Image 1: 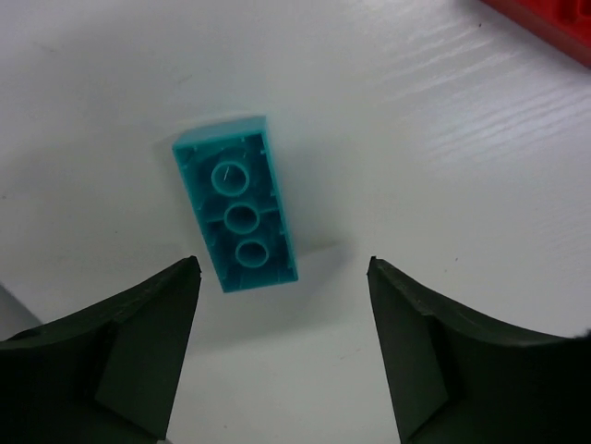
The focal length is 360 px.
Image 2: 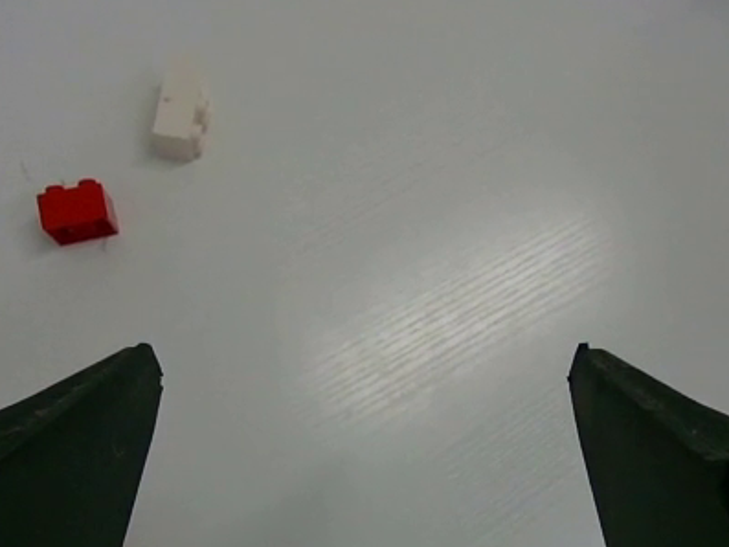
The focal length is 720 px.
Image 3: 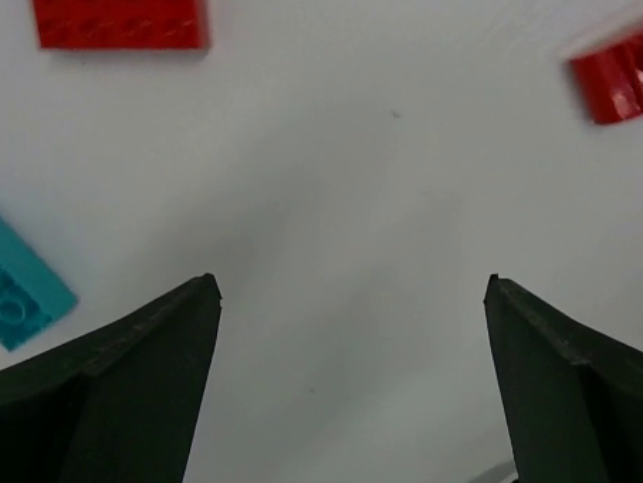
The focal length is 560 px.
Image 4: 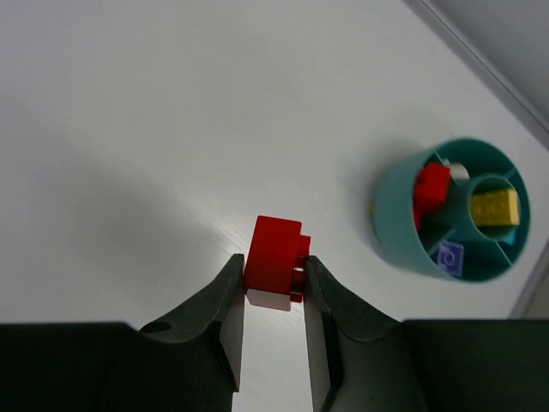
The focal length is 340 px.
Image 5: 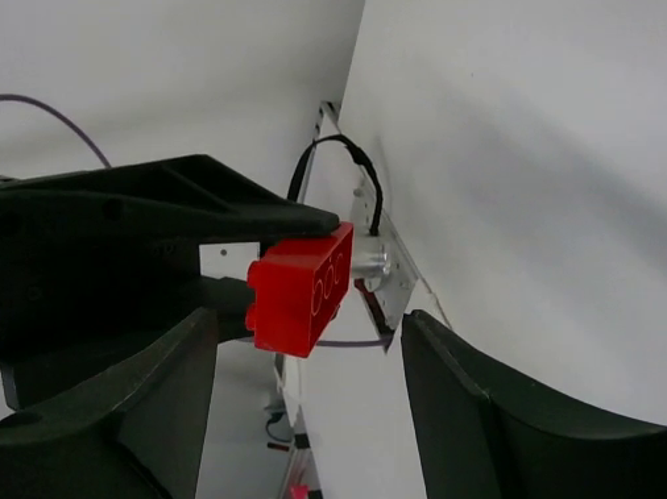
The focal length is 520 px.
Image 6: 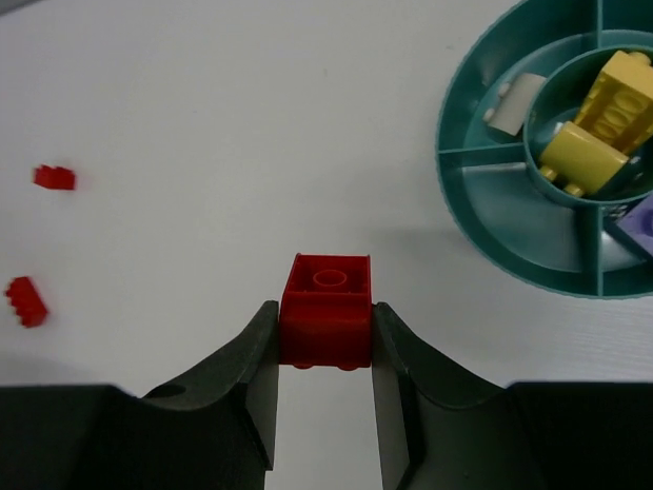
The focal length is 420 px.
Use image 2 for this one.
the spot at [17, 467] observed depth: 96 mm.
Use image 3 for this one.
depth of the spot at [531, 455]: 110 mm.
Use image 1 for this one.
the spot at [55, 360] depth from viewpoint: 62 mm.
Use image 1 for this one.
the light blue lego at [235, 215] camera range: 136 mm.
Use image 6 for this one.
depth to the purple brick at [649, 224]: 197 mm.
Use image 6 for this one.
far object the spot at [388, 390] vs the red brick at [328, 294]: The red brick at [328, 294].
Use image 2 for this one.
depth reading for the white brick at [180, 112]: 383 mm.
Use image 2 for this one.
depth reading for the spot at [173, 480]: 368 mm.
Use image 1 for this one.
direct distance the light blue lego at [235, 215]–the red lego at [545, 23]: 119 mm.
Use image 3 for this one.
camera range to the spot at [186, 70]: 240 mm.
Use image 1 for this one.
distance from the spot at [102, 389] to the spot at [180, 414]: 173 mm.
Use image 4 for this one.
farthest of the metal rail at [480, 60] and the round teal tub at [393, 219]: The metal rail.
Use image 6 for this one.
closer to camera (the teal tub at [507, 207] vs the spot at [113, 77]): The teal tub at [507, 207].
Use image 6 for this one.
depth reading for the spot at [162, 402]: 64 mm.
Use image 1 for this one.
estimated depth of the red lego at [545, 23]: 112 mm.
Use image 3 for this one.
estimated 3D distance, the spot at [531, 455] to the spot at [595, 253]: 170 mm.
